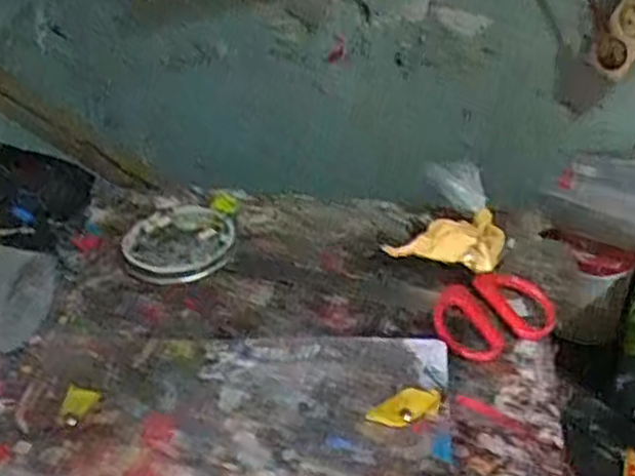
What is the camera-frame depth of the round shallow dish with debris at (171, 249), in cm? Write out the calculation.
Opposite edges: (123, 258), (236, 229)
Physical span parallel to the image plane ≈ 10.6 cm
Apparent span = √((236 - 123)² + (258 - 229)²) = 117 px
Focal length ≈ 750 px
Distance from the camera = focal length × physical span / apparent span = 750 × 10.6 / 117 = 67.9 cm
